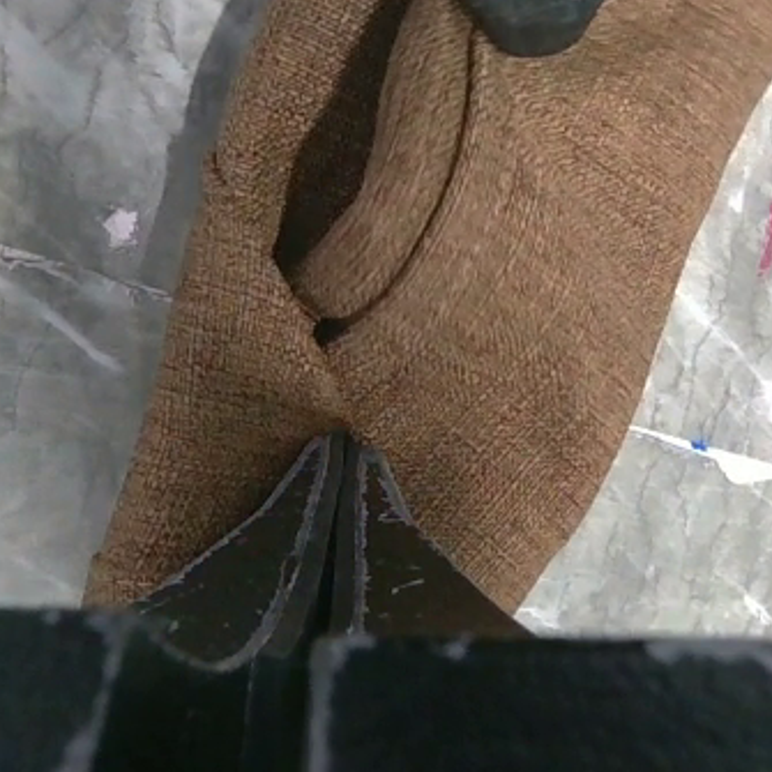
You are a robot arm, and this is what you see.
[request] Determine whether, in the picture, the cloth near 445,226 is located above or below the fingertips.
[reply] Above.
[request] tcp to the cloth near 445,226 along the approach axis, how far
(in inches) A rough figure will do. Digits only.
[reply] 1
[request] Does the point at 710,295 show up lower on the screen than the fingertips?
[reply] No.
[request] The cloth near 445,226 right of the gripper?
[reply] Yes.
